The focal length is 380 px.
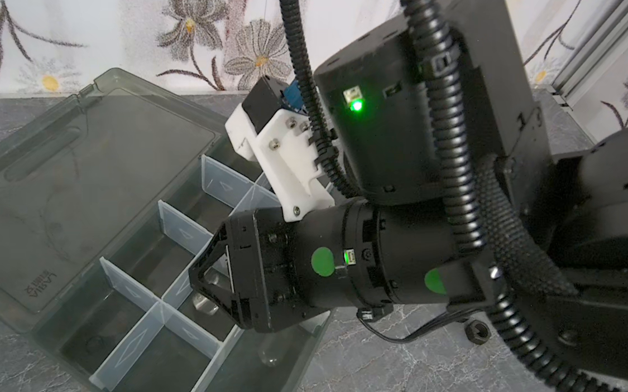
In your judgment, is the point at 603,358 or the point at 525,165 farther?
the point at 525,165

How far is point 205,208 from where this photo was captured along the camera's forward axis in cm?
41.3

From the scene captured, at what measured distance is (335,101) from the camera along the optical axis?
0.15m

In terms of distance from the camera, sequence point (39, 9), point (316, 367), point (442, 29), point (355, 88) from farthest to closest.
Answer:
point (39, 9), point (316, 367), point (355, 88), point (442, 29)

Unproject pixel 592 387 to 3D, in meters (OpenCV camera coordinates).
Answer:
(0.084, 0.055, 0.120)

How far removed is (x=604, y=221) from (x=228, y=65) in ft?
1.67

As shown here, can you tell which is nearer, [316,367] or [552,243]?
[552,243]

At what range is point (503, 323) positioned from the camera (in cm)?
13.0

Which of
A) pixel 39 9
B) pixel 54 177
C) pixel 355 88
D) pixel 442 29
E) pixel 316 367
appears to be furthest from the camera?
pixel 39 9

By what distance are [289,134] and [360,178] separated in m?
0.09

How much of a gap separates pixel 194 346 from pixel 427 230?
247 mm

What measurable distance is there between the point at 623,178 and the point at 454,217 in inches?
2.38

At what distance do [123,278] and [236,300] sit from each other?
0.14 meters

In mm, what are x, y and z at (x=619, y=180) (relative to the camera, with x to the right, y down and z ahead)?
(101, -4, 139)

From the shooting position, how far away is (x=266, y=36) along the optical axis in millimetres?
541

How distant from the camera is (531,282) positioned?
129mm

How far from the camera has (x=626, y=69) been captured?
72.1 centimetres

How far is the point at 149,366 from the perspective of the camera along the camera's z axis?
11.89 inches

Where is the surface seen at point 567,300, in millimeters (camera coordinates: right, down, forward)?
(77, 31, 122)

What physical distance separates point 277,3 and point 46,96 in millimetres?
333

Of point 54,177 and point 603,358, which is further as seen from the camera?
point 54,177

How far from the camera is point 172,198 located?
1.213ft

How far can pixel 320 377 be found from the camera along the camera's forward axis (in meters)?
0.34
